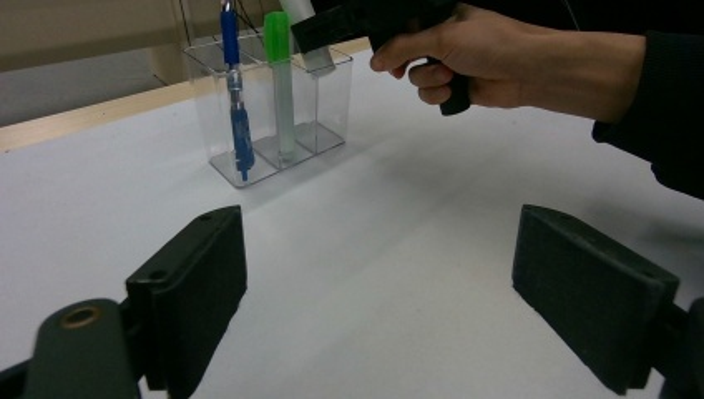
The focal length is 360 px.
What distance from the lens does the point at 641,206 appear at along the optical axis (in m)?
0.325

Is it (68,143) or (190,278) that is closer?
(190,278)

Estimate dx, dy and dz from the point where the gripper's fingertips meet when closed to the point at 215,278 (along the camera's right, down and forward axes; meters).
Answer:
(-0.040, 0.010, -0.033)

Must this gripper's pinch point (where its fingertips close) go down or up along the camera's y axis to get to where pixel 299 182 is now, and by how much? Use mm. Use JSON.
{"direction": "up", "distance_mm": 23}

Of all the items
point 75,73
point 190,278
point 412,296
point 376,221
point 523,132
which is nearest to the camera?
point 190,278

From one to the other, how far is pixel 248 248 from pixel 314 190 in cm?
8.1

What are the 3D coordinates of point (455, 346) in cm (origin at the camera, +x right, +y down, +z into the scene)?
(6.2, 8.7, 21.3)

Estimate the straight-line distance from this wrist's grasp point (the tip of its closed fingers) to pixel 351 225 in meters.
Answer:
0.172

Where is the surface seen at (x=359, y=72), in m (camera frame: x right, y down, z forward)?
(0.011, -0.185, 0.523)

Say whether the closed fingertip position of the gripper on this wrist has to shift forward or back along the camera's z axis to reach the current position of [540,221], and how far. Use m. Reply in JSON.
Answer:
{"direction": "back", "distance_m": 0.029}

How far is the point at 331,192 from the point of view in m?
0.314

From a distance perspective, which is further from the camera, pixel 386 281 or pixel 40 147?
pixel 40 147

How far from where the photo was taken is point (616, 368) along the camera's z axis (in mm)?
68

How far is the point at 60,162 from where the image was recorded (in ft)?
1.051

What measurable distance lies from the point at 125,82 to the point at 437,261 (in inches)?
91.39

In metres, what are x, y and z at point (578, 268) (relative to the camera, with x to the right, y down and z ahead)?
(0.047, 0.014, 0.075)

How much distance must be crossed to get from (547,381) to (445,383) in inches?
2.30

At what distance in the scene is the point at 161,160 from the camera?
332mm

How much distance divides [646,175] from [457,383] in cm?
32.0

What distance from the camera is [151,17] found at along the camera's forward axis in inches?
59.07

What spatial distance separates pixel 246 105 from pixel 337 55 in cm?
10.6

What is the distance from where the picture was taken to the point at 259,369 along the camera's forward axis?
0.642 ft

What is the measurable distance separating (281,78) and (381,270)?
0.527 feet

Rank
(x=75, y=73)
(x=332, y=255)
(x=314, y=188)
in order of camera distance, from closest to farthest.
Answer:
(x=332, y=255) → (x=314, y=188) → (x=75, y=73)

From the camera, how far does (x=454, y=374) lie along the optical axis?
0.201m

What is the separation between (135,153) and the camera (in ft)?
1.104

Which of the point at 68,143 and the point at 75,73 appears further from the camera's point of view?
the point at 75,73
